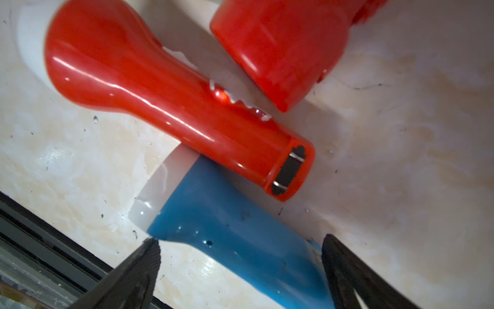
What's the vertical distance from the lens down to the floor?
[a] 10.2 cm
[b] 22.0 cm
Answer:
a
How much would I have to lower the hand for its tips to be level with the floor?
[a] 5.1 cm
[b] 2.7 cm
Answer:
b
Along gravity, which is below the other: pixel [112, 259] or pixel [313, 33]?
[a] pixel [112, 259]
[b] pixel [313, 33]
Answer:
a
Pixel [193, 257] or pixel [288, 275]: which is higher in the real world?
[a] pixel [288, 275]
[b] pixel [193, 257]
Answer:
a
